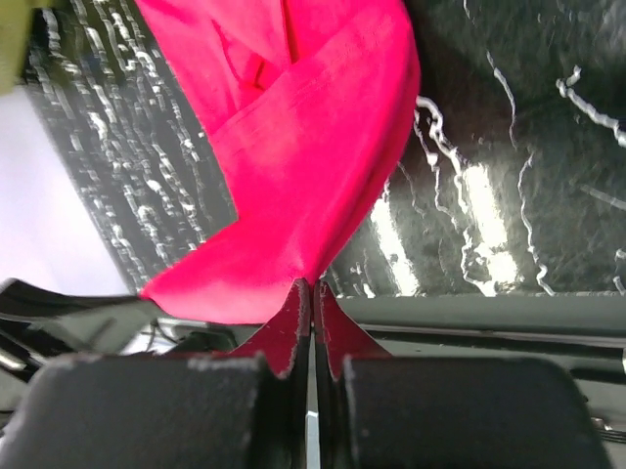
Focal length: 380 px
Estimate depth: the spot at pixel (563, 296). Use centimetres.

Approximately 23.0 centimetres.

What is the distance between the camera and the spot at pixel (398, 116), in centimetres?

Approximately 20.8 centimetres.

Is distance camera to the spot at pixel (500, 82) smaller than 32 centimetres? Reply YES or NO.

YES.

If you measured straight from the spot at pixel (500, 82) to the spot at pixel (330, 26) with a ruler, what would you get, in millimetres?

Approximately 114 millimetres.

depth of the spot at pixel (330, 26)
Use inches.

Approximately 9.8 inches.

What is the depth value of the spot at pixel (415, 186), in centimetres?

Approximately 26.4 centimetres.

